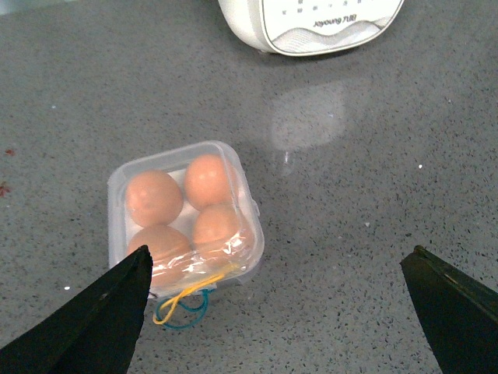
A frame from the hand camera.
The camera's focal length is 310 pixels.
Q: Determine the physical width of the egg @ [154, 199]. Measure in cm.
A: Approximately 3.8 cm.
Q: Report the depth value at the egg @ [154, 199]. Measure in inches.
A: The egg @ [154, 199] sits about 8.5 in away.
